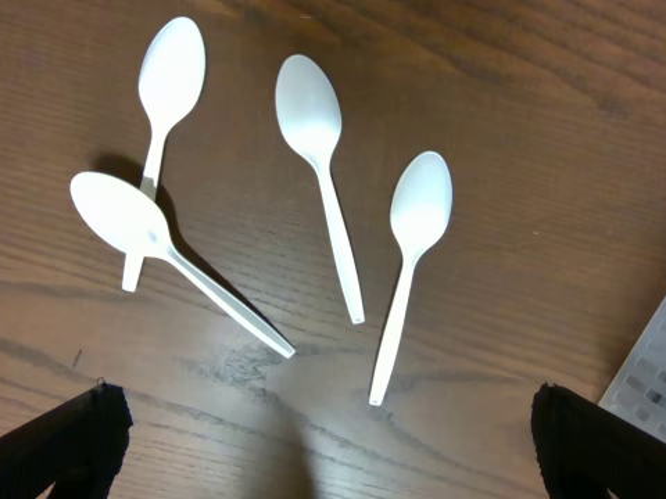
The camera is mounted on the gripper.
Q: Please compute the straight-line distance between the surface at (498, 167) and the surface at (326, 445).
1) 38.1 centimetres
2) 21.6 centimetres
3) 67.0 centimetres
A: 2)
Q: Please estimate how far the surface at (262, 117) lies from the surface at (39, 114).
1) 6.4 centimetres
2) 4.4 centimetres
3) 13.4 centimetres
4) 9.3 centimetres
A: 3)
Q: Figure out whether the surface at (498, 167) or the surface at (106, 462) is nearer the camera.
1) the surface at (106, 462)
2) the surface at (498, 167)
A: 1)
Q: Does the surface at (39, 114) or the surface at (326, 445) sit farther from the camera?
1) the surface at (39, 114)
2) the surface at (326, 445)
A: 2)
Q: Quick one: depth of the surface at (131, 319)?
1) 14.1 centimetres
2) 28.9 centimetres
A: 2)
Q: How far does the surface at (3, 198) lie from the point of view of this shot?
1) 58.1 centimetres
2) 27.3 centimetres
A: 2)
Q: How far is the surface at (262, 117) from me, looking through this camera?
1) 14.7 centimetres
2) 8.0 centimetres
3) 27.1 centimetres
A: 3)
